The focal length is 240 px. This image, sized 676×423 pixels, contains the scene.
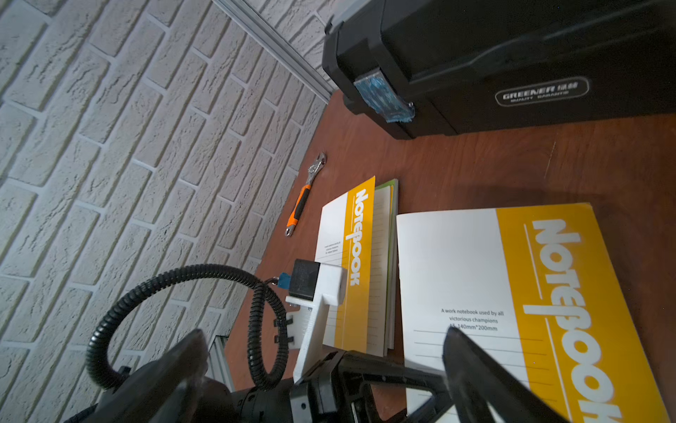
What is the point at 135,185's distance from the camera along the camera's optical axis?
1.691ft

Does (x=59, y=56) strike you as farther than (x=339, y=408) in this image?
Yes

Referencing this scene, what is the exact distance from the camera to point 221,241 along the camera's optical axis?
629mm

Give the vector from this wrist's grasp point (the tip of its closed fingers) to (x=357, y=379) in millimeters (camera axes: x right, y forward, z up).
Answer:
(23, 83, -70)

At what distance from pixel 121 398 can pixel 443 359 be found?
0.357ft

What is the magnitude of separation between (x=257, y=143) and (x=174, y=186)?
0.228 meters

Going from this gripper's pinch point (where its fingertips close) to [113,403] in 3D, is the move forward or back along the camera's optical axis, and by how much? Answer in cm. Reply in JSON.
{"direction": "back", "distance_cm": 3.4}

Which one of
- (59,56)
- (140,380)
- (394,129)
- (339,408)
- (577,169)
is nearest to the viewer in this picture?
(140,380)

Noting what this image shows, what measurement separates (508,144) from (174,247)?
2.170 feet

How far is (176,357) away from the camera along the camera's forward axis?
0.252 feet

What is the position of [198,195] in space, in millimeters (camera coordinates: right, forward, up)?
(-316, 587, 27)

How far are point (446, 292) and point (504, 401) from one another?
0.460 ft

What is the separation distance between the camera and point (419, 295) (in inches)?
8.07

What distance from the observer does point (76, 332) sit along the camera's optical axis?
0.489 meters

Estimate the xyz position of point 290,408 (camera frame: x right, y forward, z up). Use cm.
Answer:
(-2.5, 16.8, -13.3)

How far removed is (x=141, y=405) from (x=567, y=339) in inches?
8.80

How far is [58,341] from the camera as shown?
475 millimetres

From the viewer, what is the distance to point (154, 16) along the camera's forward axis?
0.516m

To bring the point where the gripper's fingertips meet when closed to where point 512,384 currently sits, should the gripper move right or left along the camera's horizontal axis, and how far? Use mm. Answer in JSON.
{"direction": "right", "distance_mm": 51}

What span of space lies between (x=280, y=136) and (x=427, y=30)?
1.801 feet

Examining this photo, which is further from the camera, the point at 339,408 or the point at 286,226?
the point at 286,226

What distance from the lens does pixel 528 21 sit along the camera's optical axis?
155mm

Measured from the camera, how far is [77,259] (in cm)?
47.7

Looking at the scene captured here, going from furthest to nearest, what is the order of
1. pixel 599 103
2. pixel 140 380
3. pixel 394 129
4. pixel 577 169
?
1. pixel 394 129
2. pixel 577 169
3. pixel 599 103
4. pixel 140 380

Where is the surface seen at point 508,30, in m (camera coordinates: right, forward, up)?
(0.128, 0.165, 0.115)

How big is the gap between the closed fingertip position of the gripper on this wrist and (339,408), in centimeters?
10.3

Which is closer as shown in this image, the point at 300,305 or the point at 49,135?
the point at 300,305
